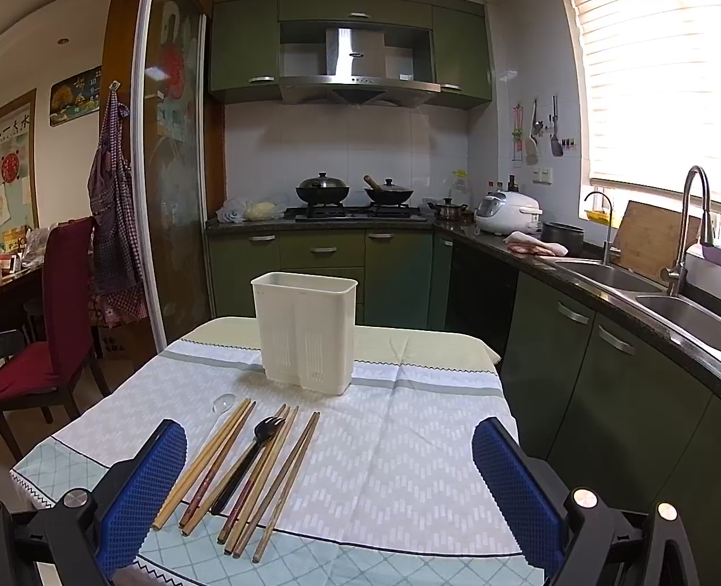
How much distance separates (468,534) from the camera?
0.263m

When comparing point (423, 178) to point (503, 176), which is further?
point (423, 178)

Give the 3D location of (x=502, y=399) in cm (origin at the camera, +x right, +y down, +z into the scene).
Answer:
(21.8, 15.4, 48.3)

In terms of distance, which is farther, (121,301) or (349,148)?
(349,148)

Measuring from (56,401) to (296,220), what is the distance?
152.0cm

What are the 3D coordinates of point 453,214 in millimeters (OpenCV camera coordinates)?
(592, -501, 2151)

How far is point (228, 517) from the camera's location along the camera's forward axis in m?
0.267

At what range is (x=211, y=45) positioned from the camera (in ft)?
5.176

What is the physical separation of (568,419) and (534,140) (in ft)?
5.119

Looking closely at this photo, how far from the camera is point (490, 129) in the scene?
2.029 m

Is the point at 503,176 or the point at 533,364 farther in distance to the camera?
the point at 503,176

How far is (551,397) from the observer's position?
3.034ft

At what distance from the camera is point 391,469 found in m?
0.349

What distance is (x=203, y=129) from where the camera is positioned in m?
1.686

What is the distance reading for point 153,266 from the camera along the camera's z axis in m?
1.128

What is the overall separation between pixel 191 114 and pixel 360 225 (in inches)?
44.08

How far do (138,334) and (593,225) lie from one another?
2150mm

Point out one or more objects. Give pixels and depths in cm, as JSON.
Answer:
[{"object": "holder", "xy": [306, 344], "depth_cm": 47.6}]
